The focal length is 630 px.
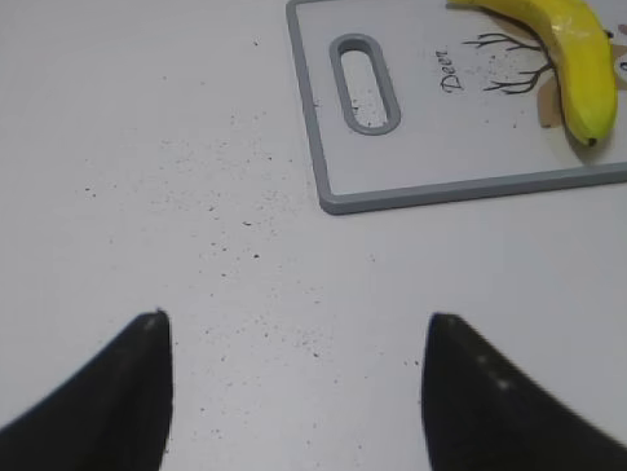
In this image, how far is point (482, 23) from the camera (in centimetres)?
50.9

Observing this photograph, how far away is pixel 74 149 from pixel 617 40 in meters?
0.42

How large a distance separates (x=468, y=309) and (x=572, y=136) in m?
0.15

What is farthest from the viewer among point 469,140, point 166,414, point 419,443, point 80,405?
point 469,140

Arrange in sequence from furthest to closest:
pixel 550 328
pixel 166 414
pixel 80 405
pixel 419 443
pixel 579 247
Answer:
pixel 579 247, pixel 550 328, pixel 419 443, pixel 166 414, pixel 80 405

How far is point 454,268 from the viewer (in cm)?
38.7

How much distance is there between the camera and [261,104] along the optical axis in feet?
1.54

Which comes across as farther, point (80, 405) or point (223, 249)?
point (223, 249)

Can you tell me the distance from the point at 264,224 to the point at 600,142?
231 mm

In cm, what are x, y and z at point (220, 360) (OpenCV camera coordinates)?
(-5.2, 6.9, 35.5)

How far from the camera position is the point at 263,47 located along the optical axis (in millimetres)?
508

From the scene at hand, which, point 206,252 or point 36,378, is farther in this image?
point 206,252

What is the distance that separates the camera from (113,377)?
3.62 inches

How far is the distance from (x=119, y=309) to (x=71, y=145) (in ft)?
0.48

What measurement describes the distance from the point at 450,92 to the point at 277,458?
282mm

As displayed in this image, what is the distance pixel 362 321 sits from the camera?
14.48 inches

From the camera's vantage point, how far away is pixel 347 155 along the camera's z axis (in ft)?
1.42

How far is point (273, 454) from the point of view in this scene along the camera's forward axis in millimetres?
326

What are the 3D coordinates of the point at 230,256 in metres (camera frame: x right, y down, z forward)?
(-0.051, 0.013, 0.393)

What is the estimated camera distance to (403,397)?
34.2 centimetres

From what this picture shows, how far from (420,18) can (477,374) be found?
46.8 centimetres

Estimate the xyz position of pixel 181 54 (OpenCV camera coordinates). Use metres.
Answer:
(-0.107, -0.147, 0.505)

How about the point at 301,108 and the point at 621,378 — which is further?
the point at 301,108
